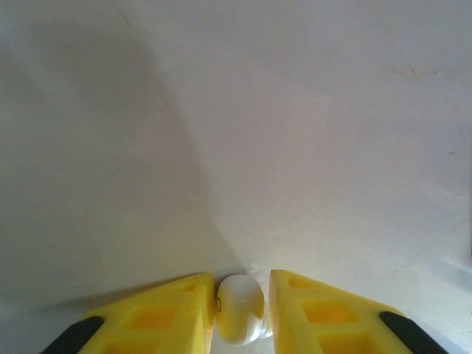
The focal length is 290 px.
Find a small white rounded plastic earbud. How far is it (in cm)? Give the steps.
Pixel: (240, 318)
Edges: (217, 309), (264, 309)
Apparent size = 264 - 217 = 47 px
Physical size ≈ 1.4 cm
Distance = focal length × physical size / apparent size = 290 × 1.4 / 47 = 8.6 cm
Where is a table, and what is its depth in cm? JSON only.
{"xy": [295, 110], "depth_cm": 8.6}
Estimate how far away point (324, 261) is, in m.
0.111
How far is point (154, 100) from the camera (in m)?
0.068
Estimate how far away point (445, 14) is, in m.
0.102
